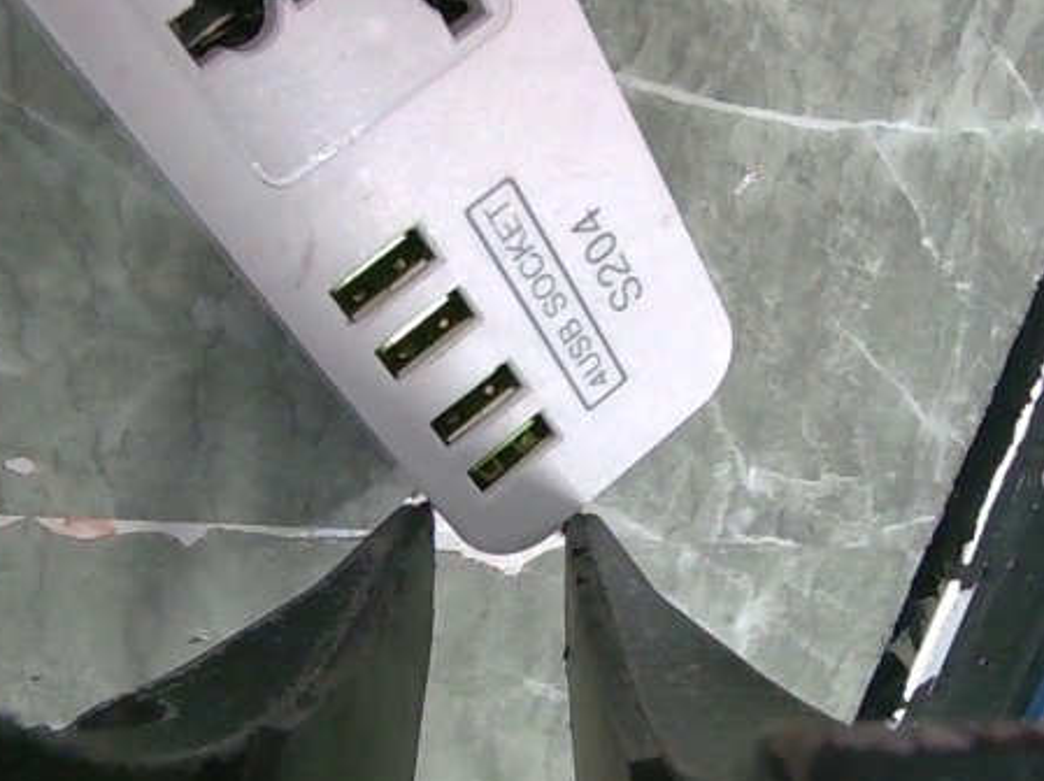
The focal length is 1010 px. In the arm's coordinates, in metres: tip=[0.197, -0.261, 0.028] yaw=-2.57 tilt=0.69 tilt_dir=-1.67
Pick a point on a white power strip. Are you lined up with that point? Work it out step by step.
White power strip: at (305, 3)
Going straight down, the gripper lands at: (498, 528)
Error right in the picture ≈ -0.028 m
Error up in the picture ≈ 0.071 m
Picture right, in the arm's axes = (cos(yaw), sin(yaw)) = (cos(-2.57), sin(-2.57)) = (-0.841, -0.541)
Picture up, in the arm's axes = (-sin(yaw), cos(yaw)) = (0.541, -0.841)
Move = error right * picture right + error up * picture up = -0.028 * (-0.841, -0.541) + 0.071 * (0.541, -0.841) = (0.062, -0.045) m
Target = tip + move = (0.197, -0.261) + (0.062, -0.045) = (0.259, -0.306) m
Distance to move = sqrt(0.062^2 + (-0.045)^2) = 0.077 m
Lined up (within 0.02 m)? 0.077 >= 0.02, so no
